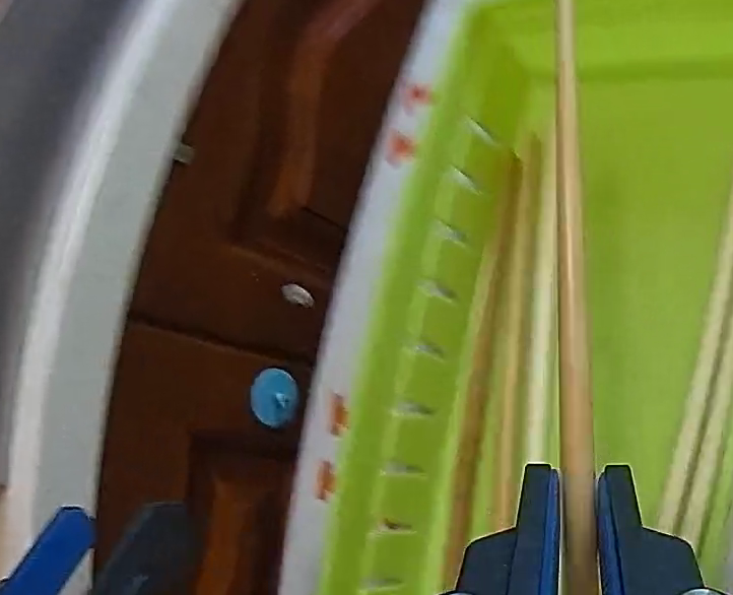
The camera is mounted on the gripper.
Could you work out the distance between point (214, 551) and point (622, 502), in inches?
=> 13
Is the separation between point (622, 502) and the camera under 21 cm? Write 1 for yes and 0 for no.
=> 1
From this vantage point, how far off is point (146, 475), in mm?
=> 339
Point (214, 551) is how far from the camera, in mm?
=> 372
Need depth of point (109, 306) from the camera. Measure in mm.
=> 301
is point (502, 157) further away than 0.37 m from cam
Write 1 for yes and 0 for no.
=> 0
